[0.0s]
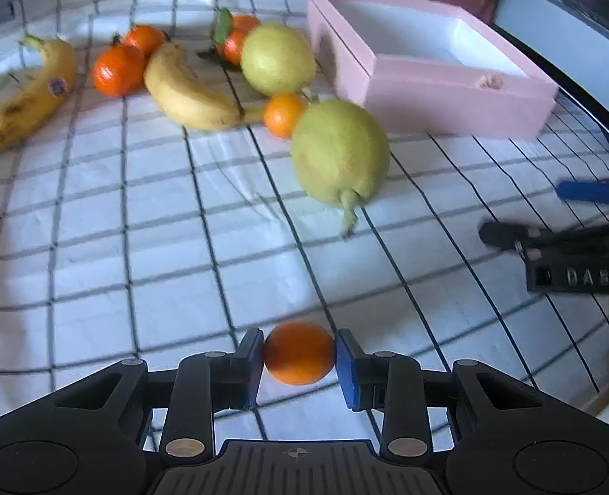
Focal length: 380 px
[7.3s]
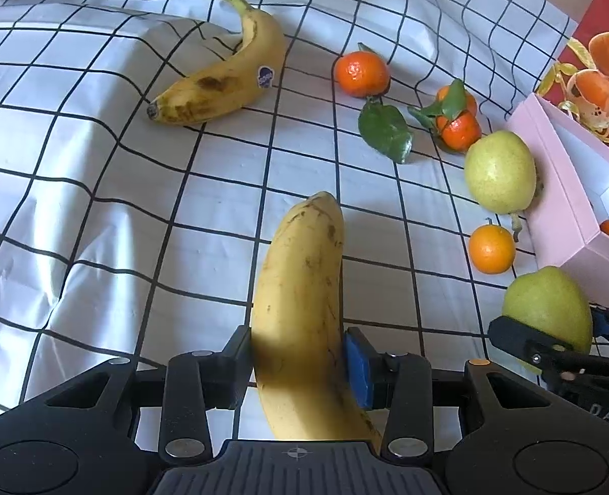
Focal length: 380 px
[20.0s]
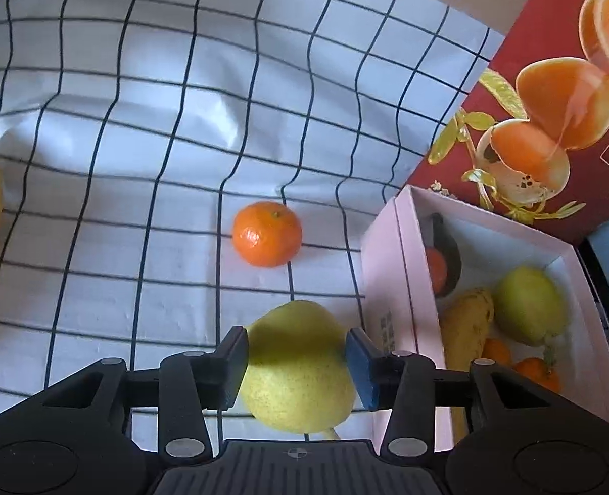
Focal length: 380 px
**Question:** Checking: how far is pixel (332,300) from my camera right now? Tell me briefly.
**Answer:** Close to 24.6 centimetres.

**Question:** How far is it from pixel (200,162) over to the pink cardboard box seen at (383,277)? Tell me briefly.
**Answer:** Roughly 14.0 centimetres.

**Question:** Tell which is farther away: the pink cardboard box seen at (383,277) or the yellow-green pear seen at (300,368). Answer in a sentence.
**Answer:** The pink cardboard box is deeper.

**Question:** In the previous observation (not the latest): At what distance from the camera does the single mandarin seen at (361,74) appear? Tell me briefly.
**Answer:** 28.6 centimetres.

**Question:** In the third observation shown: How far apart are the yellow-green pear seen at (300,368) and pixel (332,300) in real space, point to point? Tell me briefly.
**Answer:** Approximately 11.8 centimetres.

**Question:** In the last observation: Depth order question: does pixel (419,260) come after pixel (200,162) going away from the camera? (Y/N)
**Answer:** N

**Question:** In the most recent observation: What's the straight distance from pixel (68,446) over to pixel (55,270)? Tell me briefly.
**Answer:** Around 17.4 centimetres, point to point.

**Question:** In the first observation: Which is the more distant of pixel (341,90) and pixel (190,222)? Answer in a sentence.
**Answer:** That's pixel (341,90).

